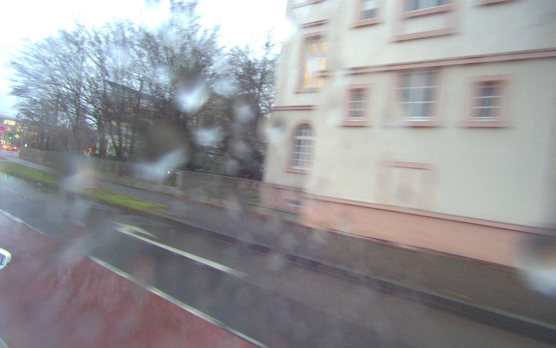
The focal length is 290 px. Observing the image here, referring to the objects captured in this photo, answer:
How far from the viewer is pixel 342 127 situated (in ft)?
28.3

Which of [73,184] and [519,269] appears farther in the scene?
[73,184]

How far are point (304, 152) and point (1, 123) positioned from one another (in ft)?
84.8

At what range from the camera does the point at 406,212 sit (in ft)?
24.8

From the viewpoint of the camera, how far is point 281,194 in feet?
45.7

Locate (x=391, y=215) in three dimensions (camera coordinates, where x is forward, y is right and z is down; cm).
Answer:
(777, 306, 89)

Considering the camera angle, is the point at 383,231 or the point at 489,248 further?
the point at 383,231

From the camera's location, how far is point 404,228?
7.61 meters

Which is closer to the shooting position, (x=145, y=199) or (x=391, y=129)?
(x=391, y=129)

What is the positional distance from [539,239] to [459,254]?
1.55m

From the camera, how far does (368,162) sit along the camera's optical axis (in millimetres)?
8239

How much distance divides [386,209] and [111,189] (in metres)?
12.9

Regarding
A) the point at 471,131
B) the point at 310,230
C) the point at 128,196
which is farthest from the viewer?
the point at 128,196

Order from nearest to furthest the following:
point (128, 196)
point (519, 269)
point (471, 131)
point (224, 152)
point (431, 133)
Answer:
point (519, 269) < point (471, 131) < point (431, 133) < point (128, 196) < point (224, 152)

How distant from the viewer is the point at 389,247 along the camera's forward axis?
7581 mm

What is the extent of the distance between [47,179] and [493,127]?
19.1 meters

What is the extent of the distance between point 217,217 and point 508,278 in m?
7.65

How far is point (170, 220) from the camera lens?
8.06 metres

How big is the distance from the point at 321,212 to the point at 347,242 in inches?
51.6

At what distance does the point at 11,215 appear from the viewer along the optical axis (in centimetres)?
660

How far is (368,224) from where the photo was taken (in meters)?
8.09

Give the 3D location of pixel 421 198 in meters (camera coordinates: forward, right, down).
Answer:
(7.48, 3.72, 0.42)

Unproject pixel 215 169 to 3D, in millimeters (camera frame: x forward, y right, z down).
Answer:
(17902, -4013, -745)
